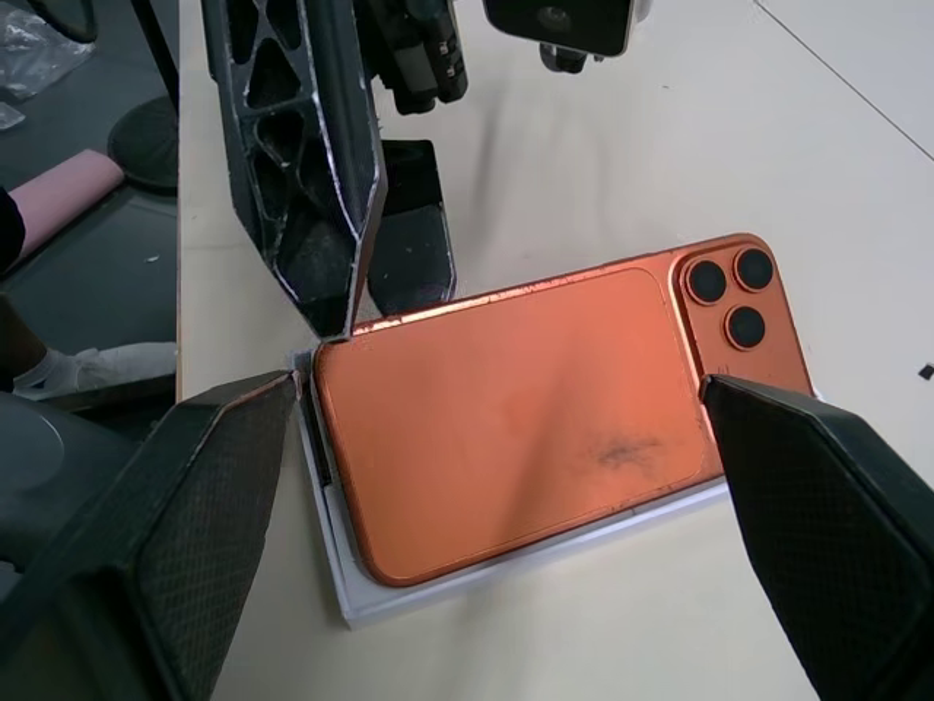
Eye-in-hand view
Tell me if the phone would slide into a 4 centimetres opening without touching the sides. Yes or no?
no
Tell me the distance between the camera and the phone. Use centimetres. Digits only.
15.8
